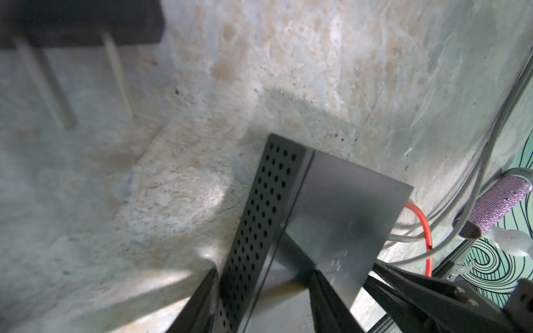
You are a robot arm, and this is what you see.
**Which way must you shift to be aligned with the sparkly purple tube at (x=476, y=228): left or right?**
right

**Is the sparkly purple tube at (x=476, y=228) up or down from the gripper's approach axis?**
down

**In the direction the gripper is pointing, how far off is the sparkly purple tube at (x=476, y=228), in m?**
0.167

